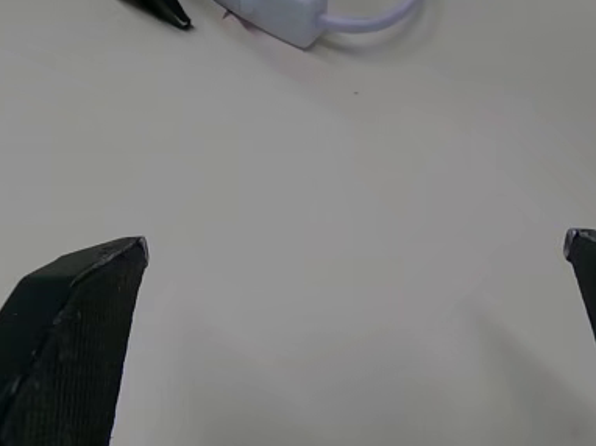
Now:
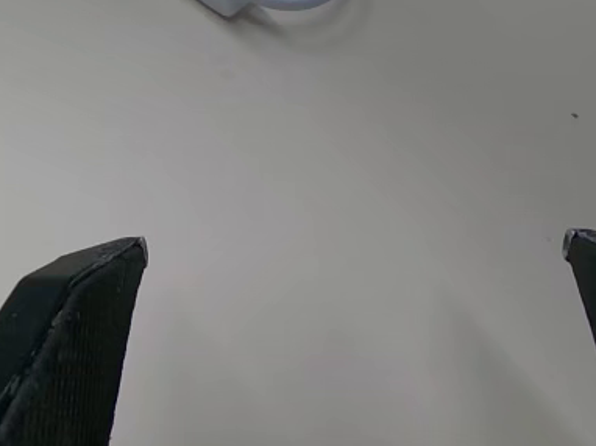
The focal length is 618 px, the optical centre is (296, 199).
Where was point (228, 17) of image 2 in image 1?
[304, 48]
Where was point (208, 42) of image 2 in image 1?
[293, 72]
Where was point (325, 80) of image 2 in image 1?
[408, 90]
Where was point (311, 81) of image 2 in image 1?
[395, 93]
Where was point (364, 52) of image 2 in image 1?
[439, 58]
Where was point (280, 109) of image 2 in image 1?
[371, 123]
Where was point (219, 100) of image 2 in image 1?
[313, 123]
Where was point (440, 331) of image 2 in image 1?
out of view
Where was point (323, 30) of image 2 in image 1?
[397, 44]
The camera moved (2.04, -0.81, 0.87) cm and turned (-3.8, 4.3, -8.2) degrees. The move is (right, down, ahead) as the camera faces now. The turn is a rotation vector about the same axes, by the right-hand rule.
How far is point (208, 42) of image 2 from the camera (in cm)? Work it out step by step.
Same point in image 1: (293, 72)
Lens distortion: small
Corrected for the turn = (293, 72) rotated by (3.8, -4.3, 8.2) degrees = (268, 26)
Shift in x = 268 - 208 = 60 px
Pixels from centre = 268 - 296 = -28 px
Depth = (focal length * move right - pixels from centre * move ahead) / shift = (618 * 2.04 - (-28) * 0.87) / 60 = (1260.72 - (-24.36)) / 60 = 1285.08 / 60 = 21.4 cm
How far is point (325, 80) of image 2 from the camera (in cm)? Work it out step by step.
Same point in image 1: (408, 90)
Lens distortion: small
Corrected for the turn = (408, 90) rotated by (3.8, -4.3, 8.2) degrees = (379, 63)
Shift in x = 379 - 325 = 54 px
Pixels from centre = 379 - 296 = 83 px
Depth = (focal length * move right - pixels from centre * move ahead) / shift = (618 * 2.04 - 83 * 0.87) / 54 = (1260.72 - 72.21) / 54 = 1188.51 / 54 = 22.0 cm
